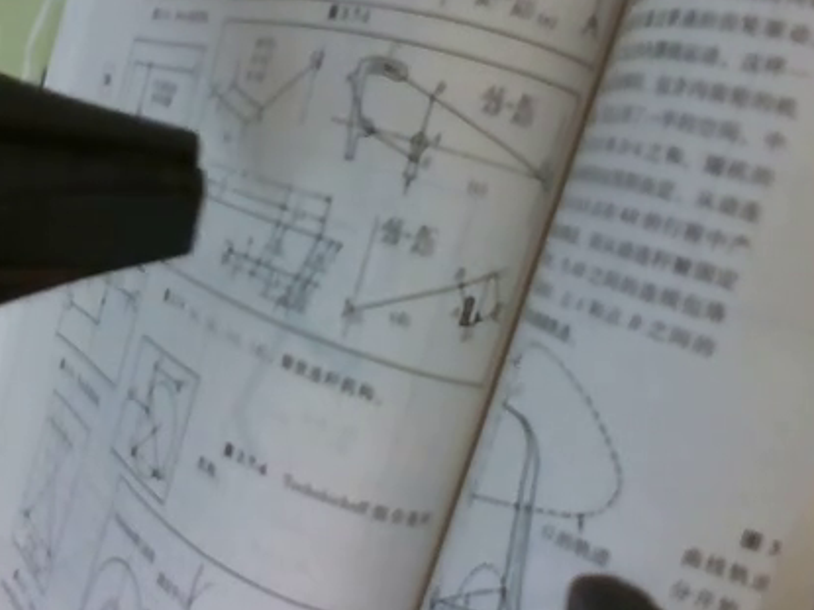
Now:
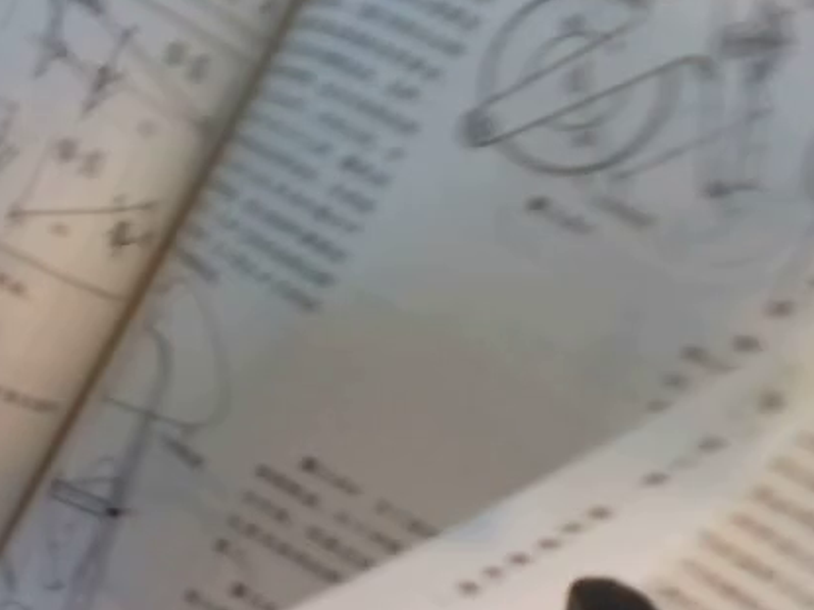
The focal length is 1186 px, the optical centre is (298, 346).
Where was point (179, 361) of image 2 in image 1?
[554, 440]
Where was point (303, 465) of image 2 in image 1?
[744, 543]
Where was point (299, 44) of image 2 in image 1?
[626, 47]
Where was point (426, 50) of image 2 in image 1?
[786, 10]
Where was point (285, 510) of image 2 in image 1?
[731, 601]
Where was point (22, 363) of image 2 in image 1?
[379, 473]
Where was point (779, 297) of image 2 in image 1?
out of view
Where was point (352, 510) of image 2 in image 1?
out of view
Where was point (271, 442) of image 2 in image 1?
[689, 518]
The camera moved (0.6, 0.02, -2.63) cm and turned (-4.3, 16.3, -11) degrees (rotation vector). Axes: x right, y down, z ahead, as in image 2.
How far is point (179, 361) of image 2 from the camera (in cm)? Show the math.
In image 1: (554, 440)
Lens distortion: small
Corrected for the turn = (554, 440) rotated by (4.3, -16.3, 11) degrees = (201, 364)
Shift in x = 201 - 179 = 22 px
Pixels from centre = 201 - 298 = -97 px
Depth = (focal length × move right - pixels from centre × move ahead) / shift = (1186 × 0.6 - (-97) × (-2.63)) / 22 = (711.6 - 255.11) / 22 = 456.49 / 22 = 20.7 cm
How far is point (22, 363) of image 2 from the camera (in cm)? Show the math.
In image 1: (379, 473)
Lens distortion: small
Corrected for the turn = (379, 473) rotated by (4.3, -16.3, 11) degrees = (22, 366)
Shift in y = 366 - 363 = 3 px, too small to triangulate
Estimated depth ≈ 22.7 cm
